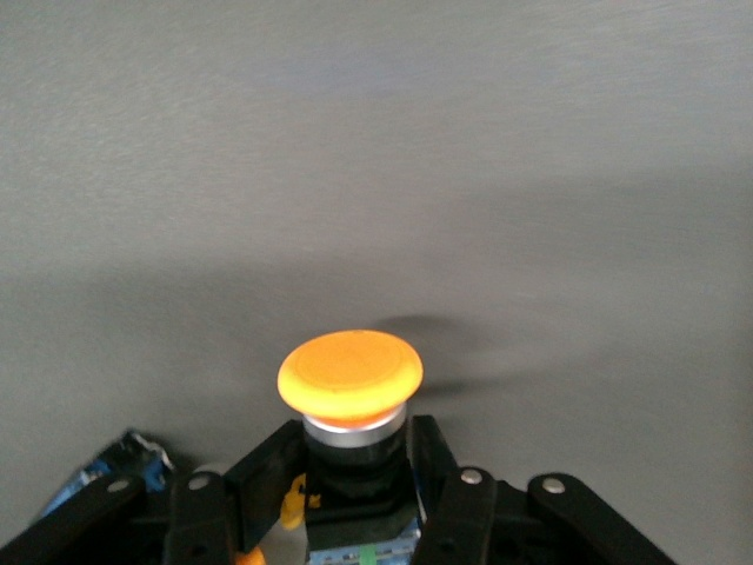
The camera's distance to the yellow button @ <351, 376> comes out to 12.9cm.
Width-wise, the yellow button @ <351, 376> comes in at 4.1cm.
